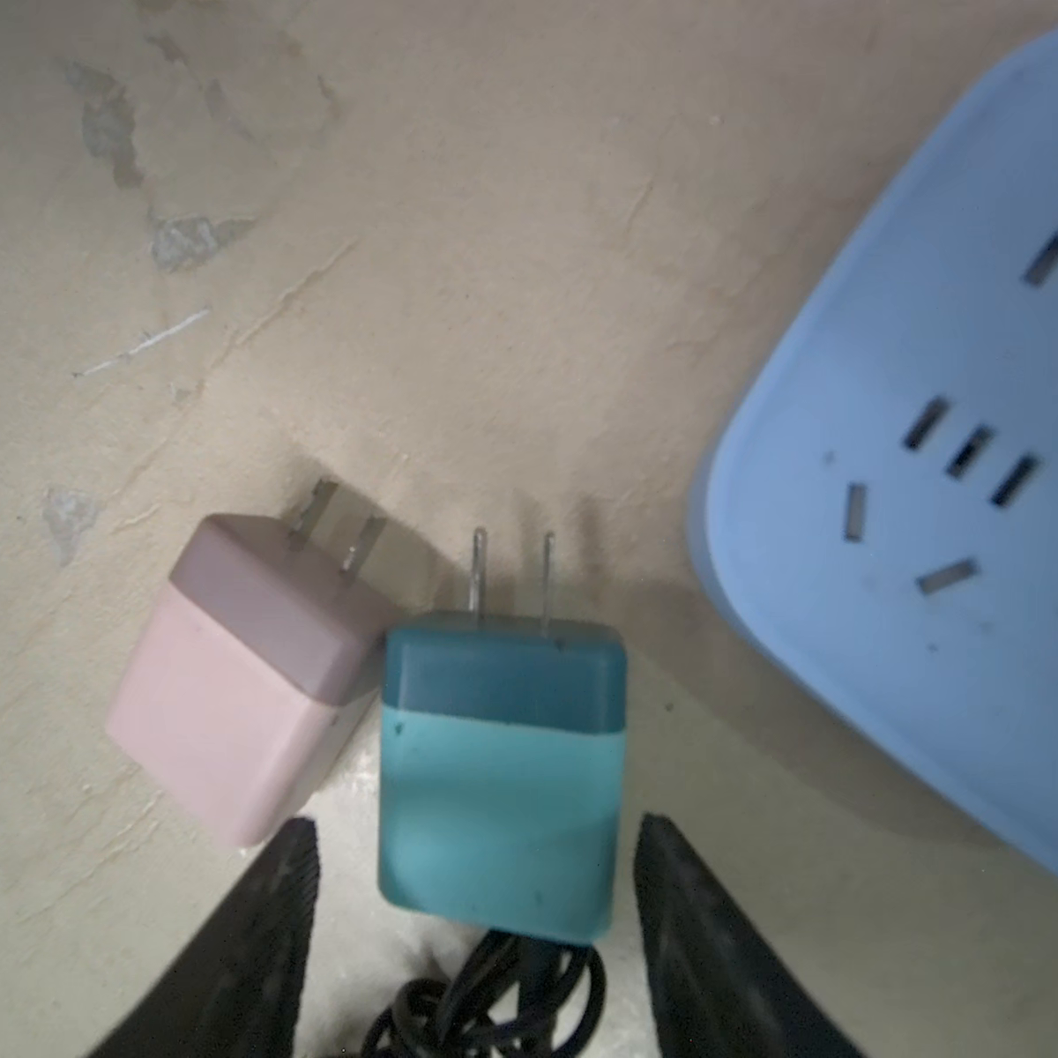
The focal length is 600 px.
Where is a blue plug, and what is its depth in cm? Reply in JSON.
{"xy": [502, 692], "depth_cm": 9.6}
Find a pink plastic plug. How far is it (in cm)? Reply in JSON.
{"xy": [255, 666], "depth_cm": 10.5}
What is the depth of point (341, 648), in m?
0.103
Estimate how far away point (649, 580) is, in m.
0.117
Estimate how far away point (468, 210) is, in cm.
12.8
